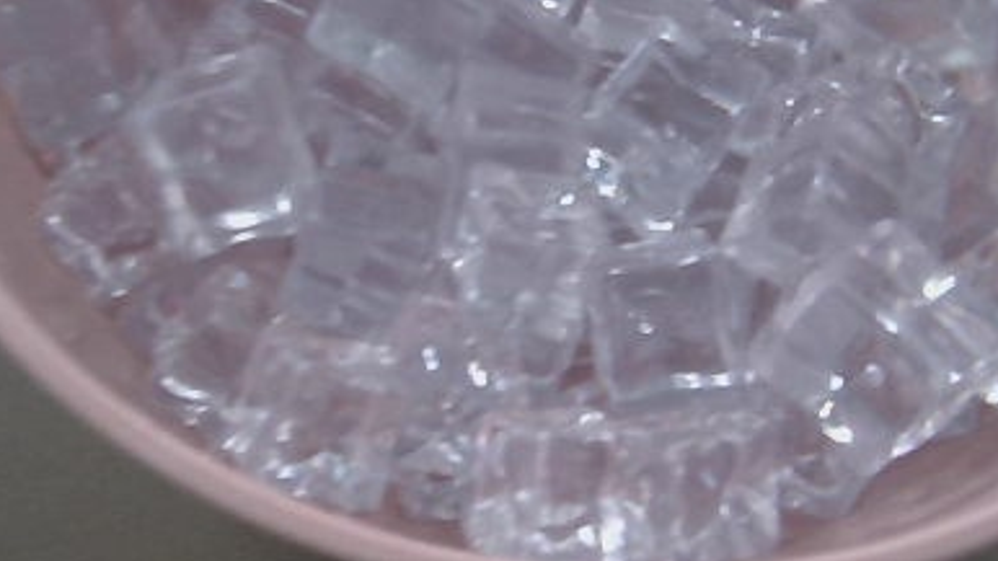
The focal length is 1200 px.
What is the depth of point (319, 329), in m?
0.181
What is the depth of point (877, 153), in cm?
18.5
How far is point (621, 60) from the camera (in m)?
0.196
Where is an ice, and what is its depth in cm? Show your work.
Pixel: (316, 404)
Endpoints: (235, 399), (394, 435)
Span in pixels = √((394 − 235)² + (435 − 399)²) = 163 px
Physical span ≈ 2.3 cm
Distance from the camera = focal length × physical span / span in pixels = 1200 × 2.3 / 163 = 16.9 cm
